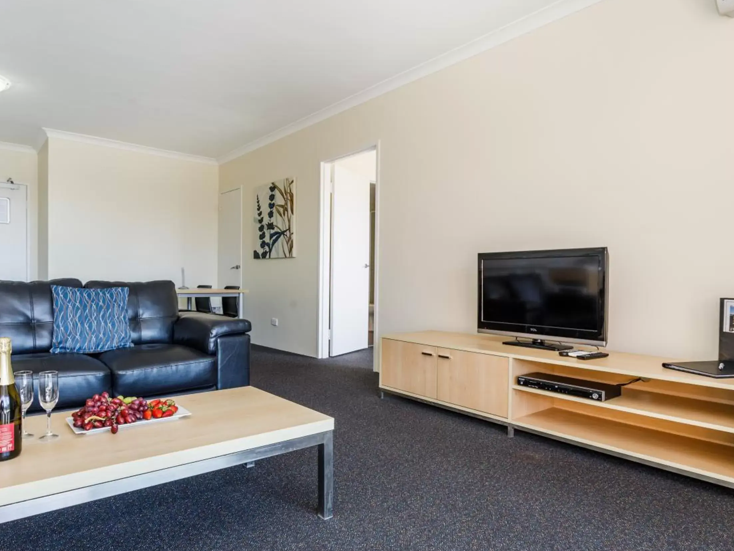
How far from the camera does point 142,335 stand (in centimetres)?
307

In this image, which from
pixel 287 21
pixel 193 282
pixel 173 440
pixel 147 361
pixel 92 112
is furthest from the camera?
pixel 193 282

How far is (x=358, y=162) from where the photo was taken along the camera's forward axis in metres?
5.34

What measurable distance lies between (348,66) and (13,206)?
4832 mm

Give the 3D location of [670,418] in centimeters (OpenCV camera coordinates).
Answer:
(129, 62, 217)

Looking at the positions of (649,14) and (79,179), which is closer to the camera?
(649,14)

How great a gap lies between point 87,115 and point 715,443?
5643 millimetres

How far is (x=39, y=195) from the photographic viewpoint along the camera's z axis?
18.7ft

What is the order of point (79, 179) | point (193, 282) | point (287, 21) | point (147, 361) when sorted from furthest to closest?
1. point (193, 282)
2. point (79, 179)
3. point (287, 21)
4. point (147, 361)

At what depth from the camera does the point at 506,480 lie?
213 cm

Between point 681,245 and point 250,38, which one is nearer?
point 681,245

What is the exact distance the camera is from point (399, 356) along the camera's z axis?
3.35m

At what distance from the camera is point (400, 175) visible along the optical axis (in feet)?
13.5

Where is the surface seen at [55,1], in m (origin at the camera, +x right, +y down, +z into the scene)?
(-1.89, -1.66, 2.75)

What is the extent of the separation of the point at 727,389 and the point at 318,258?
3428 mm

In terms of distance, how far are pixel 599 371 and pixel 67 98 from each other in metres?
4.84

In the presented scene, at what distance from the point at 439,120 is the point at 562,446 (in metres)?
2.47

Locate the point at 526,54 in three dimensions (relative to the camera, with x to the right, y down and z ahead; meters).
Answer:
(1.02, -1.44, 3.29)

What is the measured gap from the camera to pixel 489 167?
11.4ft

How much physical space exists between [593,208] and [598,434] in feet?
4.23

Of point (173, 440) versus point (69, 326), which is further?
point (69, 326)

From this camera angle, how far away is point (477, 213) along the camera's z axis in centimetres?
355

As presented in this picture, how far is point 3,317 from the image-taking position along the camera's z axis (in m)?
2.60
